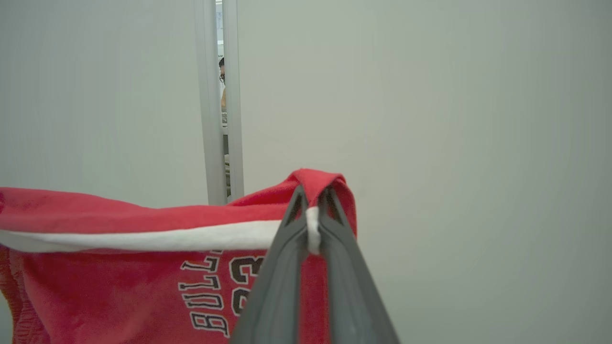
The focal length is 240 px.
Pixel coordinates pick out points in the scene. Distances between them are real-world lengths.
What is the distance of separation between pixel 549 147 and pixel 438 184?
22.3 cm

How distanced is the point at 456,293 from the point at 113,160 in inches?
33.14

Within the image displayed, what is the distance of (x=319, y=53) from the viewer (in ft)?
1.494

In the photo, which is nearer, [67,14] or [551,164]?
[551,164]

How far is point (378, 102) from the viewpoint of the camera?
45.8cm

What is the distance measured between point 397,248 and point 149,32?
0.701 m

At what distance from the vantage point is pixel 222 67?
496 mm

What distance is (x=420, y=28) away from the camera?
428 millimetres

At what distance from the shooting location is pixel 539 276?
1.595 feet

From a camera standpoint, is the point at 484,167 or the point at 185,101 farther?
the point at 185,101

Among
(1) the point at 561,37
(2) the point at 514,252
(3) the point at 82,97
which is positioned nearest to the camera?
(1) the point at 561,37

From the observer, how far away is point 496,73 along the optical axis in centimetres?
42.7

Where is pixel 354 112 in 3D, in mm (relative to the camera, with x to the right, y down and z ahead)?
(99, -114, 467)

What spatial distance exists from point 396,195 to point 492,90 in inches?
10.47

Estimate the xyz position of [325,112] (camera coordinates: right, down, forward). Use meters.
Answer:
(0.042, -0.116, 0.473)

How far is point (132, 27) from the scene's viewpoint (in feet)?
1.609

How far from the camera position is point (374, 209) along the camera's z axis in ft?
1.622
